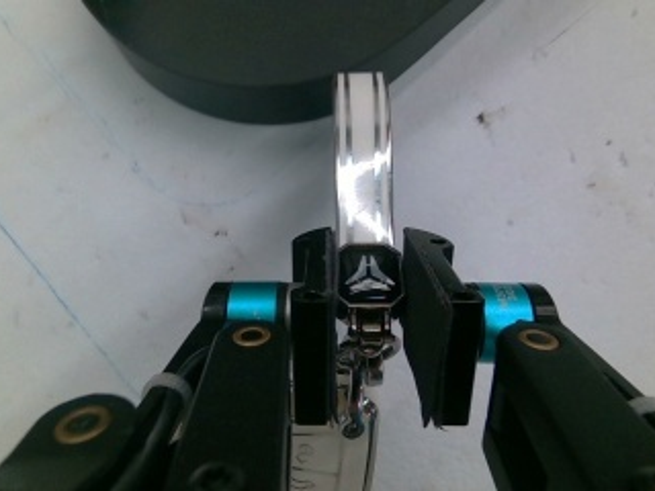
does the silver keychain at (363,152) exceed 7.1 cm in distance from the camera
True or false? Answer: true
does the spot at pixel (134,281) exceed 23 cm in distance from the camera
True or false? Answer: false
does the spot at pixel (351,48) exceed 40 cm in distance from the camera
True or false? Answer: false
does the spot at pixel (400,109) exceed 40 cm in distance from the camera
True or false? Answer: false
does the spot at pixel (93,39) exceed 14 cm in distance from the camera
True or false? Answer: true
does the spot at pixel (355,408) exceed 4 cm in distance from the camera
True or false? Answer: true
